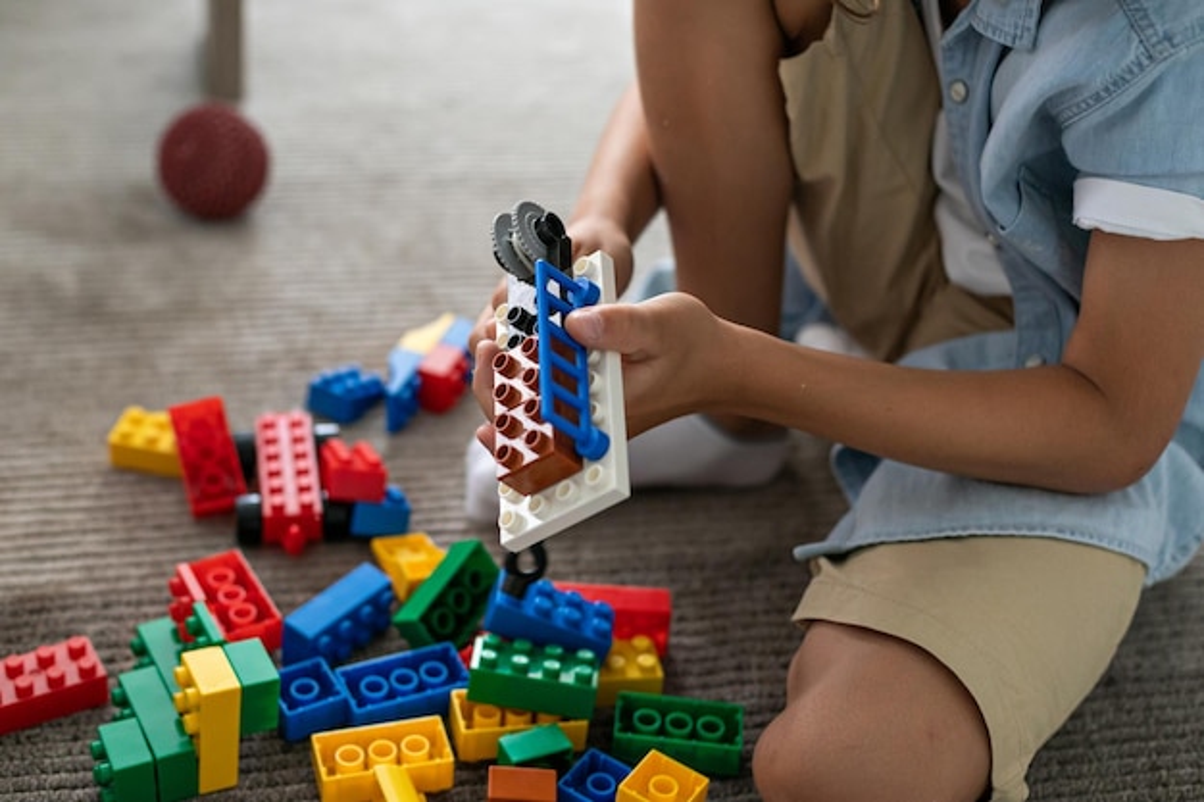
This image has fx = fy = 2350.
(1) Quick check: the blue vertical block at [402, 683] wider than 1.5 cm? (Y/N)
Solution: Y
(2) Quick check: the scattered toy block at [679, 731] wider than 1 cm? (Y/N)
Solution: Y
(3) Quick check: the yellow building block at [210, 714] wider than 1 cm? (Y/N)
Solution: Y
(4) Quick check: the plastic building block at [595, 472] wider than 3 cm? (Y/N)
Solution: Y
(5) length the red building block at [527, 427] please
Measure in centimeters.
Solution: 6.1 cm
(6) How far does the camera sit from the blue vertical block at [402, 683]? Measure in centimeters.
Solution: 117.1 cm
